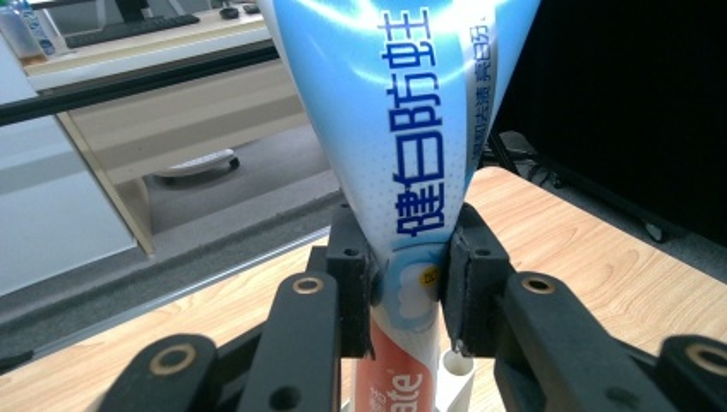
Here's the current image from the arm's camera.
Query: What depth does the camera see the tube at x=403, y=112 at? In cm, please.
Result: The distance between the lens and the tube at x=403, y=112 is 7.1 centimetres.
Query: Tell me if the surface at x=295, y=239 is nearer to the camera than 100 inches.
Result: Yes.
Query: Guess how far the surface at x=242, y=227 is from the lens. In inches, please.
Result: From the viewpoint of this photo, the surface at x=242, y=227 is 63.7 inches away.
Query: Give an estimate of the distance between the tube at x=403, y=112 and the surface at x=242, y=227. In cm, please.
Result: distance from the tube at x=403, y=112 to the surface at x=242, y=227 is roughly 163.9 centimetres
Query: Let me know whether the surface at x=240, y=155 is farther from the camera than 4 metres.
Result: No.
